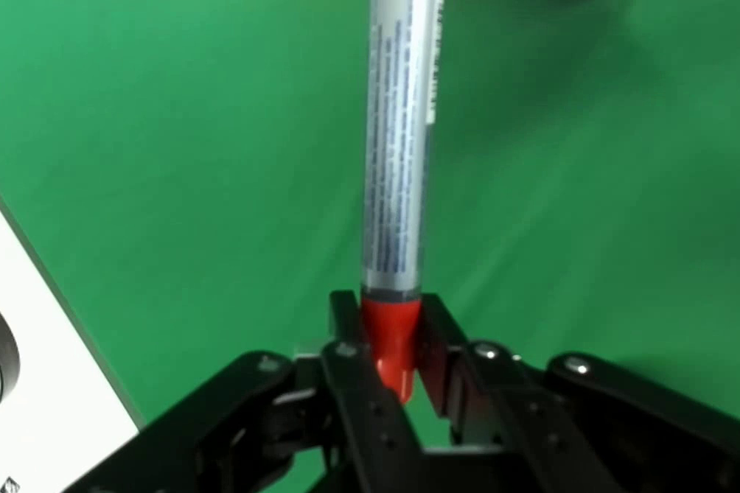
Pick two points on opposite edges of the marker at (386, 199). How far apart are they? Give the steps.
Actual span ~ 1.5 cm
Edge pixels: (365, 199), (423, 201)
Span in the image = sqrt((423 - 365)**2 + (201 - 199)**2) = 58 px
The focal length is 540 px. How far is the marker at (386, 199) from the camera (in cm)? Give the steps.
Distance from the camera = focal length * actual span / span in the image = 540 * 1.5 / 58 = 14.0 cm
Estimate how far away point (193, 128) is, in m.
0.32
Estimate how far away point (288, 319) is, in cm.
37.6
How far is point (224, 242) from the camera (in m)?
0.35
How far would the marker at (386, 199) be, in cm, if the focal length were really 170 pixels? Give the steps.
Distance from the camera = focal length * actual span / span in the image = 170 * 1.5 / 58 = 4.4 cm
